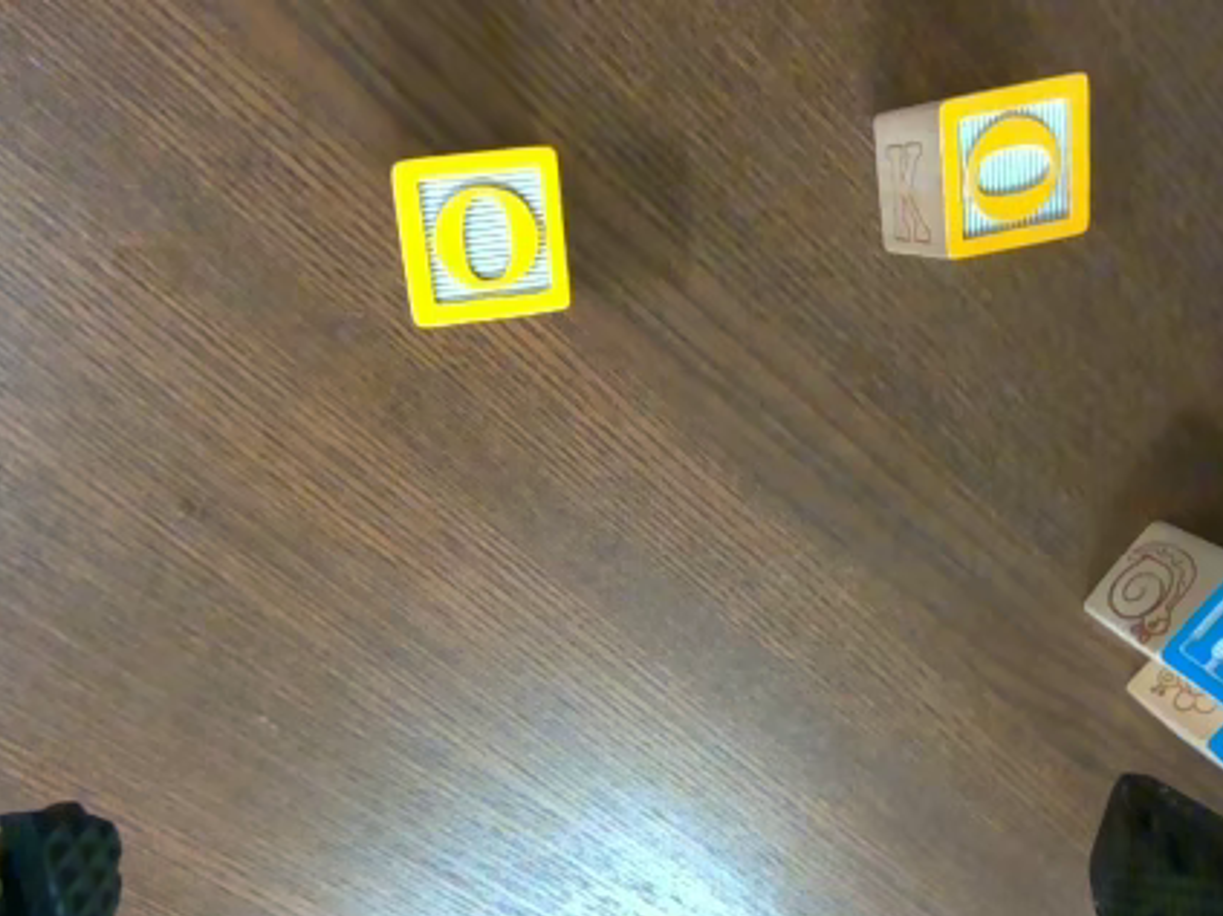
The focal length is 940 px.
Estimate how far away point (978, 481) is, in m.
0.237
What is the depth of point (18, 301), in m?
0.198
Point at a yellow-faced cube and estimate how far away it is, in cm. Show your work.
Position in the image: (984, 154)
Endpoints: (973, 96), (1002, 249)
Size in the image = √((1002 − 973)² + (249 − 96)²) = 156 px
Real size ≈ 3.0 cm
Depth = focal length × real size / size in the image = 940 × 3.0 / 156 = 18.1 cm
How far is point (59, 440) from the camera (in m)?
0.208
